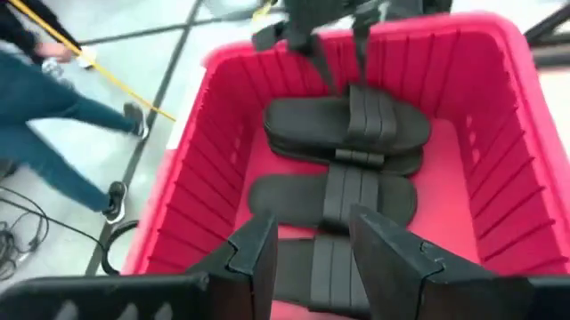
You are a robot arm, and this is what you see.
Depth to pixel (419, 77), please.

453 millimetres.

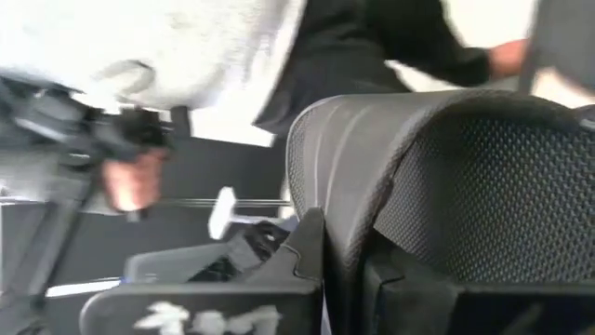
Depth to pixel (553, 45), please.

220 millimetres.

